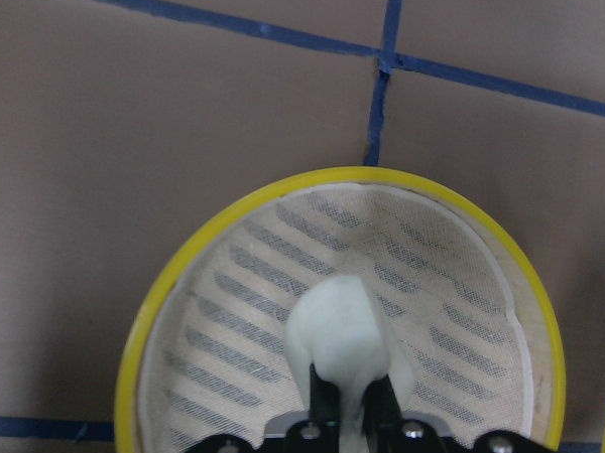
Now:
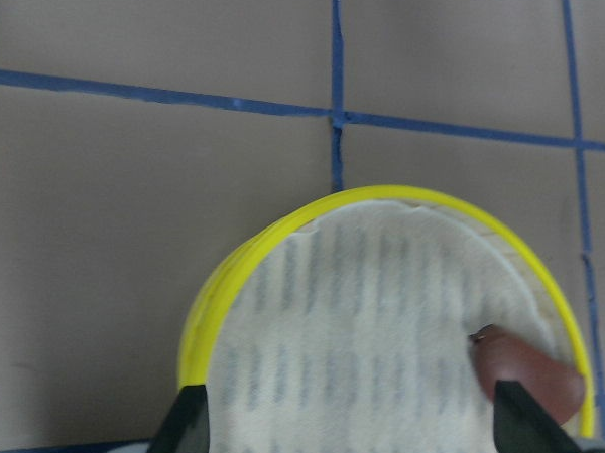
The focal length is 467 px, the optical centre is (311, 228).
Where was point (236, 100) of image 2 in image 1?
[264, 25]
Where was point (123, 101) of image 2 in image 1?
[126, 12]
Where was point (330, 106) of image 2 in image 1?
[379, 45]
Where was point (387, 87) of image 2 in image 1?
[453, 29]
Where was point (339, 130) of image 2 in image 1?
[386, 76]
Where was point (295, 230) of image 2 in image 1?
moved
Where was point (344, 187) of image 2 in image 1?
[383, 148]
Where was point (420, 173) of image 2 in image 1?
[481, 141]
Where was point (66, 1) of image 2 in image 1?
out of view
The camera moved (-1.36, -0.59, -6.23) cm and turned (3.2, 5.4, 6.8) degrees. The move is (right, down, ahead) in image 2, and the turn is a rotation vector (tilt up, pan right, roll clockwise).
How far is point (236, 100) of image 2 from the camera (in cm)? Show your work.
Same point in image 1: (264, 25)
Lens distortion: small
Corrected for the turn = (264, 25) rotated by (-3.2, -5.4, -6.8) degrees = (198, 62)
Disparity in x = 198 − 236 = -38 px
Pixels from centre = 198 − 311 = -113 px
Depth = (focal length × move right − pixels from centre × move ahead) / disparity = (467 × (-1.36) − (-113) × (-6.23)) / (-38) = (-635.12 − 703.99) / (-38) = -1339.11 / (-38) = 35.2 cm
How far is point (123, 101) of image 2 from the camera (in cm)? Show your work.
Same point in image 1: (126, 12)
Lens distortion: small
Corrected for the turn = (126, 12) rotated by (-3.2, -5.4, -6.8) degrees = (54, 60)
Disparity in x = 54 − 123 = -69 px
Pixels from centre = 54 − 311 = -257 px
Depth = (focal length × move right − pixels from centre × move ahead) / disparity = (467 × (-1.36) − (-257) × (-6.23)) / (-69) = (-635.12 − 1601.11) / (-69) = -2236.23 / (-69) = 32.4 cm
